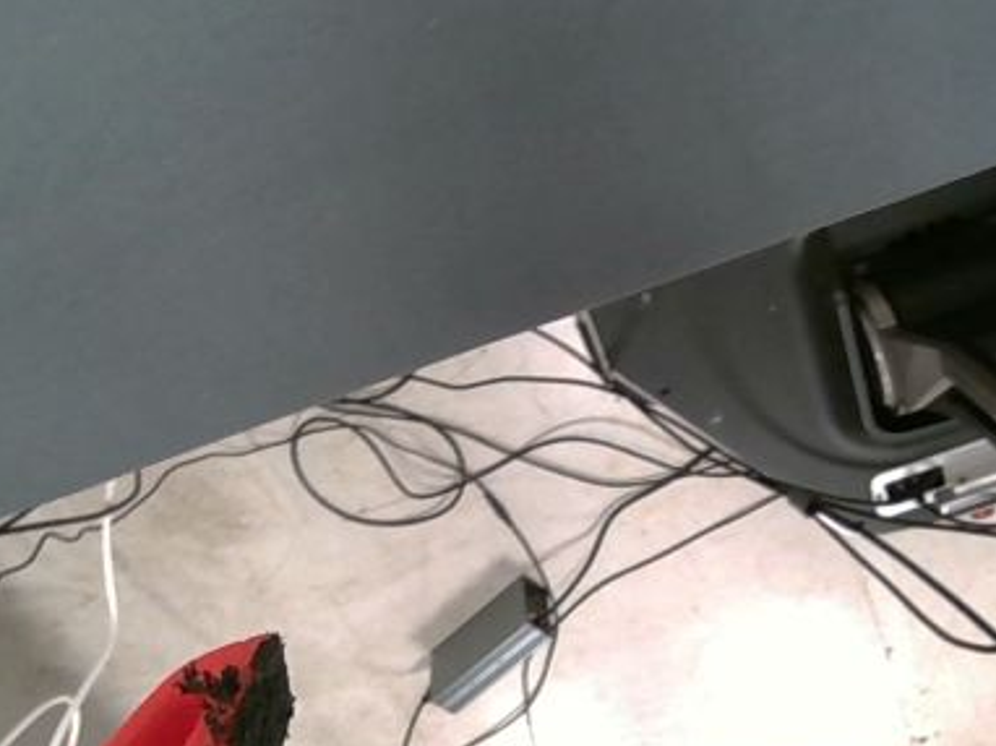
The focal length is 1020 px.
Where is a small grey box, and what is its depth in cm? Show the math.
Pixel: (501, 632)
Edge pixels: (431, 692), (545, 600)
Apparent size = √((545 − 431)² + (692 − 600)²) = 146 px
Physical size ≈ 23.5 cm
Distance = focal length × physical size ÷ apparent size = 1020 × 23.5 ÷ 146 = 164.2 cm
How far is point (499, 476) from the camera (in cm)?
146.0
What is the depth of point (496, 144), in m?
0.219
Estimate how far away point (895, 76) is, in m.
0.221
